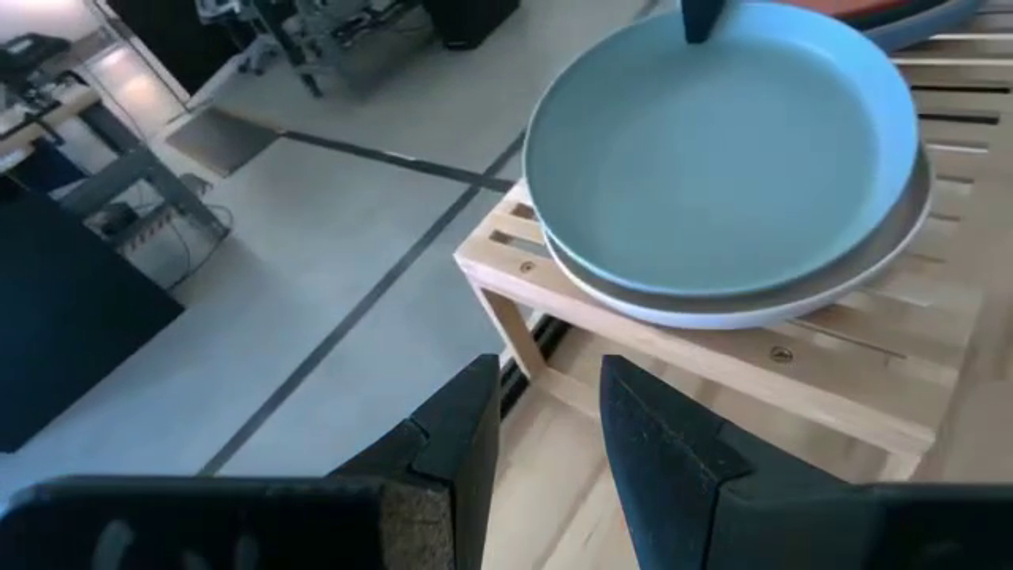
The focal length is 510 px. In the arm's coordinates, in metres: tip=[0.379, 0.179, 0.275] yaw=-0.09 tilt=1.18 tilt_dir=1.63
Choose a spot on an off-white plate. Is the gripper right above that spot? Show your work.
Off-white plate: pixel (887, 238)
Spot straight below the gripper: (647, 560)
Offset right in the image ≈ 0.125 m
Offset up in the image ≈ 0.103 m
Image right, in the arm's axes = (cos(yaw), sin(yaw)) = (cos(-0.09), sin(-0.09)) = (0.996, -0.090)
Image up, in the arm's axes = (-sin(yaw), cos(yaw)) = (0.090, 0.996)
Move = offset right × image right + offset up × image up = 0.125 × (0.996, -0.090) + 0.103 × (0.090, 0.996) = (0.134, 0.091) m
New position = tip + move = (0.379, 0.179) + (0.134, 0.091) = (0.513, 0.270) m
Length of the move = √(0.134² + 0.091²) = 0.162 m
Lined up (within 0.02 m)? 0.162 ≥ 0.02, so no
